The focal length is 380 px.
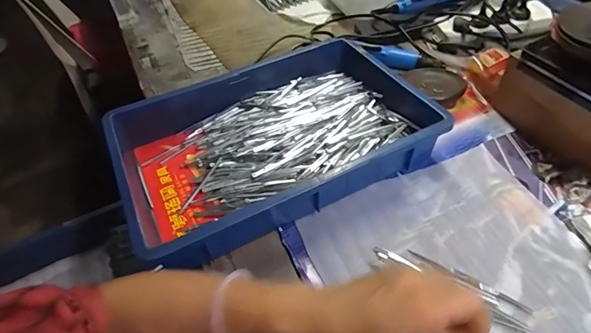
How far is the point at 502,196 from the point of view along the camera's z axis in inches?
20.02

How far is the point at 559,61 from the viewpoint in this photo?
0.485 m

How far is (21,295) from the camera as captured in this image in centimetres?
28.5

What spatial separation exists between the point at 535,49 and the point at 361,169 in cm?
30.4

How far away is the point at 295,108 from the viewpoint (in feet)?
2.039

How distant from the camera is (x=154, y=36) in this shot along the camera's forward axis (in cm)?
90.9

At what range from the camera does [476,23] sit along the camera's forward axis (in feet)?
2.454

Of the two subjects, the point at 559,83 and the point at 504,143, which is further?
the point at 504,143

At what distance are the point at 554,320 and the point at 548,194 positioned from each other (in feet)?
0.591

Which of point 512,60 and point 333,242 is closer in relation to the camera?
point 333,242

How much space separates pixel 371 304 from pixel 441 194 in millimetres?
309

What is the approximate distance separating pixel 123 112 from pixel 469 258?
1.721 ft

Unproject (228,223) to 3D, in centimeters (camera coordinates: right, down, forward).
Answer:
(-7.5, 6.3, 41.7)

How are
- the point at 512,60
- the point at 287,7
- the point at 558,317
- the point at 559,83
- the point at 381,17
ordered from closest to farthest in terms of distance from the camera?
the point at 558,317
the point at 559,83
the point at 512,60
the point at 381,17
the point at 287,7

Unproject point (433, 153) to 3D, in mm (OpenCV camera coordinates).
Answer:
(208, -19, 568)

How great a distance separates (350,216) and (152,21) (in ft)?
2.627

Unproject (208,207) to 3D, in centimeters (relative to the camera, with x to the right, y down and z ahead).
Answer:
(-12.1, 5.7, 52.3)

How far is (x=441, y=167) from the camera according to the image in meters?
0.548

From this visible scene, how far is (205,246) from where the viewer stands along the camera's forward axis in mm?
422

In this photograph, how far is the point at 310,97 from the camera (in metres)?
0.637

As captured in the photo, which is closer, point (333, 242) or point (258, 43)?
point (333, 242)

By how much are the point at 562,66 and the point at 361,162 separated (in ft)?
0.951

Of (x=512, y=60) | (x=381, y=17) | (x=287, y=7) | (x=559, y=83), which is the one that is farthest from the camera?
(x=287, y=7)
